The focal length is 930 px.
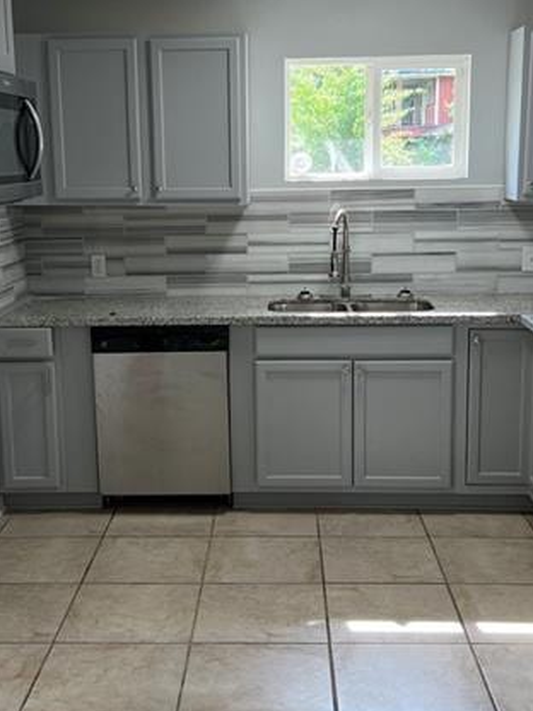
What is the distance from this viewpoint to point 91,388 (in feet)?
13.0

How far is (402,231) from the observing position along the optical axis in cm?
443

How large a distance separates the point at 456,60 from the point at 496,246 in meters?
0.90

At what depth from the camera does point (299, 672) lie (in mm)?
2809

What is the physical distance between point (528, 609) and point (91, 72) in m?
2.80

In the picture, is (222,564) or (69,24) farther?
(69,24)

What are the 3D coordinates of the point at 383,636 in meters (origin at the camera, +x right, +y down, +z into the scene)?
(0.37, 0.90, 3.01)

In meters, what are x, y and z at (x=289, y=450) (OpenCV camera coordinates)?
(0.10, 0.41, 4.01)

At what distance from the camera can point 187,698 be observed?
2.69 m

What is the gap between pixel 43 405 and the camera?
397cm

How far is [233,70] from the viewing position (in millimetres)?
4002

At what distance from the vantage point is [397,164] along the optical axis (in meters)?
4.40

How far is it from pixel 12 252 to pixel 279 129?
1.38 m

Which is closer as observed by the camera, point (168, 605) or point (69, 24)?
point (168, 605)

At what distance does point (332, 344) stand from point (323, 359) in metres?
0.07

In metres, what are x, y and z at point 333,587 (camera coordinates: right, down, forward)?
(0.24, 0.83, 3.36)

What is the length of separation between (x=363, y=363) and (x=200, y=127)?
1262 millimetres

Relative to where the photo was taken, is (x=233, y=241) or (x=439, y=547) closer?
(x=439, y=547)

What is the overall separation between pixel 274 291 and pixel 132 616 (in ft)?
6.03

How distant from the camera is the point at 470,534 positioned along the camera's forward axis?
12.6 ft

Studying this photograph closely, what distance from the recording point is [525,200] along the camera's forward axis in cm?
411
